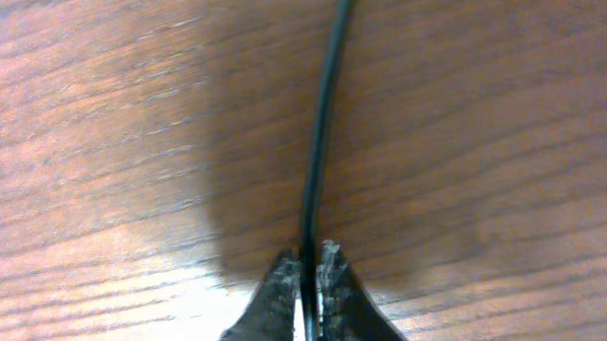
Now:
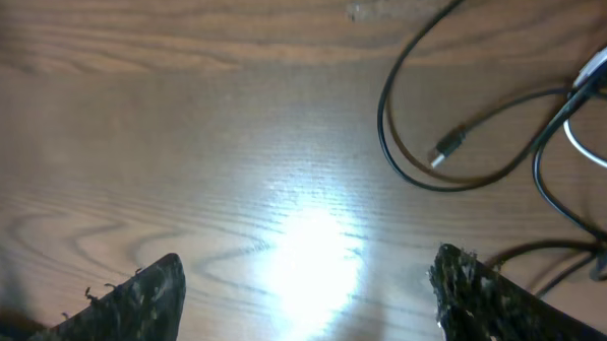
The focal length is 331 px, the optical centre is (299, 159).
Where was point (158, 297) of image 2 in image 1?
on the gripper
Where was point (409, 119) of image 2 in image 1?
out of view
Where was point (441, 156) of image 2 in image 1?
out of view
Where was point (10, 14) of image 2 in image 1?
out of view
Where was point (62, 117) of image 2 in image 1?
out of view
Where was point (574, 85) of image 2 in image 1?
out of view
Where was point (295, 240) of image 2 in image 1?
out of view
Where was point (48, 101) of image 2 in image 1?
out of view
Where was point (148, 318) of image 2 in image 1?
on the gripper
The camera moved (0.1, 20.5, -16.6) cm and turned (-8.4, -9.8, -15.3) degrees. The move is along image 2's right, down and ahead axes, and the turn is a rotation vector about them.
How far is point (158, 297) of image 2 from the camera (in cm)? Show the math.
Same point in image 1: it moves with the camera, so can't triangulate
Depth by eye: about 8.0 cm
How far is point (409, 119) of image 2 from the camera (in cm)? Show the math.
Same point in image 1: out of view, so can't triangulate
Depth by eye: about 28.2 cm
